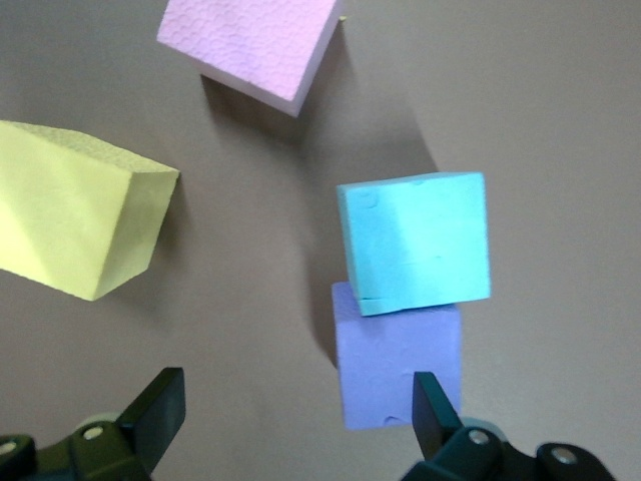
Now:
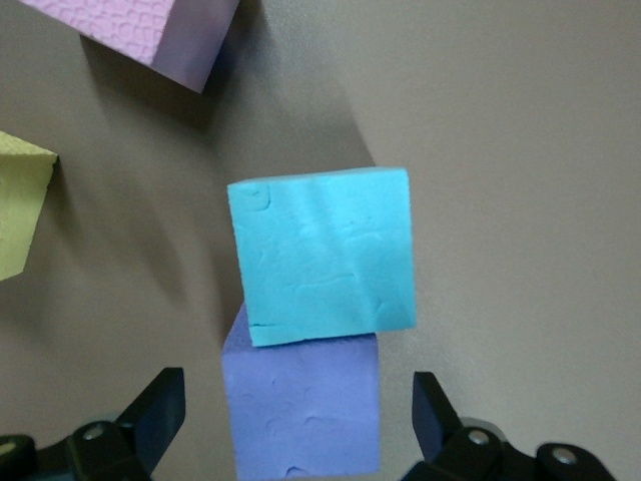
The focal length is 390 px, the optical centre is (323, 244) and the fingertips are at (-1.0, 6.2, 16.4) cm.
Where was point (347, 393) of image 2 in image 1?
[435, 353]
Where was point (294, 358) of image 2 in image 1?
[394, 324]
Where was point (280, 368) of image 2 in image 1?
[382, 334]
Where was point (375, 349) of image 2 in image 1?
[457, 316]
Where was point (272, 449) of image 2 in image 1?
[374, 401]
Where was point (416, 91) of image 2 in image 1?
[470, 109]
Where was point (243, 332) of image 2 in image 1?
[353, 304]
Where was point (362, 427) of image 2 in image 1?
[446, 381]
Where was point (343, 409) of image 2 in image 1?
[431, 366]
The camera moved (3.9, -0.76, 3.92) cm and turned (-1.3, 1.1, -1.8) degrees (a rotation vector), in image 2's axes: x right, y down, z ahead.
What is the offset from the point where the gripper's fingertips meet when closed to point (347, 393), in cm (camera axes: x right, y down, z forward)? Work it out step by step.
Same point in image 1: (435, 353)
Lens distortion: small
Corrected for the turn = (435, 353) rotated by (1.3, -1.1, 1.8) degrees = (423, 346)
Parallax in x = 423 - 347 = 76 px
Pixels from centre = 423 - 323 = 100 px
Depth = (focal length * move right - pixels from centre * move ahead) / parallax = (390 * 3.9 - 100 * 3.92) / 76 = (1521 - 392) / 76 = 1129 / 76 = 14.9 cm
Right of the camera = (x - centre x) * depth / focal length = (347 - 323) * 14.9 / 390 = 0.9 cm
Down from the camera = (y - centre y) * depth / focal length = (393 - 244) * 14.9 / 390 = 5.7 cm
From the fingertips = (right, down, depth) - fingertips = (0.9, 5.7, 14.9) - (-1.0, 6.2, 16.4) = (1.9, -0.5, -1.5) cm
Is that point where the fingertips would close? yes
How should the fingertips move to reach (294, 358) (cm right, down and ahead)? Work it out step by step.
Same point in image 1: (394, 324)
Lens distortion: small
Corrected for the turn = (394, 324) rotated by (1.3, -1.1, 1.8) degrees = (384, 317)
Parallax in x = 384 - 294 = 90 px
Pixels from centre = 384 - 323 = 61 px
Depth = (focal length * move right - pixels from centre * move ahead) / parallax = (390 * 3.9 - 61 * 3.92) / 90 = (1521 - 239.12) / 90 = 1281.88 / 90 = 14.2 cm
Right of the camera = (x - centre x) * depth / focal length = (294 - 323) * 14.2 / 390 = -1.1 cm
Down from the camera = (y - centre y) * depth / focal length = (358 - 244) * 14.2 / 390 = 4.2 cm
From the fingertips = (right, down, depth) - fingertips = (-1.1, 4.2, 14.2) - (-1.0, 6.2, 16.4) = (-0.1, -2.0, -2.2) cm
Is that point where the fingertips would close? no
